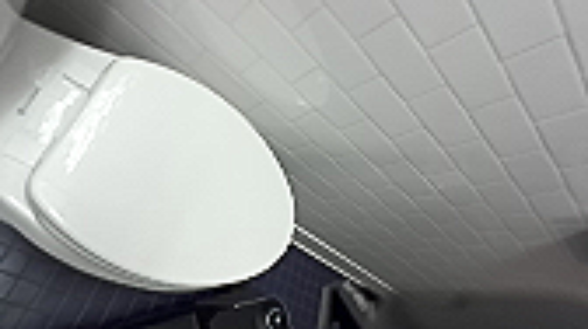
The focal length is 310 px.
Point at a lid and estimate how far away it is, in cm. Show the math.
Location: (180, 141)
Opposite edges: (79, 120), (271, 262)
Apparent size = sqrt((271 - 79)^2 + (262 - 120)^2) = 239 px
Real size ≈ 39.9 cm
Depth = focal length * real size / apparent size = 310 * 39.9 / 239 = 51.8 cm
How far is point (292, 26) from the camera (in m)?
0.49
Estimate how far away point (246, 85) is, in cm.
63.1
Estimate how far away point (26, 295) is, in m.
0.72
